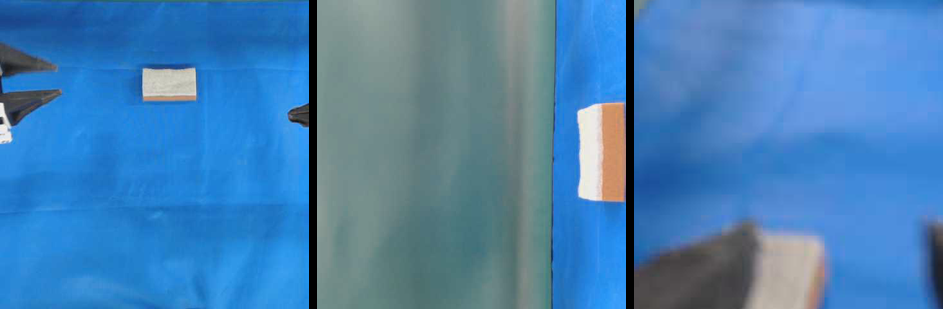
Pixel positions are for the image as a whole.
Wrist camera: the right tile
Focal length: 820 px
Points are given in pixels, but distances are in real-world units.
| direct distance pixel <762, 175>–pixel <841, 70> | 142 mm |
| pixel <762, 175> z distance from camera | 580 mm |
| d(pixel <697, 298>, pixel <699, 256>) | 12 mm |
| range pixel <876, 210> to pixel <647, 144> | 178 mm |
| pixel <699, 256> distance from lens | 135 mm |
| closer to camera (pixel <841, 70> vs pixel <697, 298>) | pixel <697, 298> |
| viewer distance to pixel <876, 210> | 547 mm |
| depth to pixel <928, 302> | 479 mm |
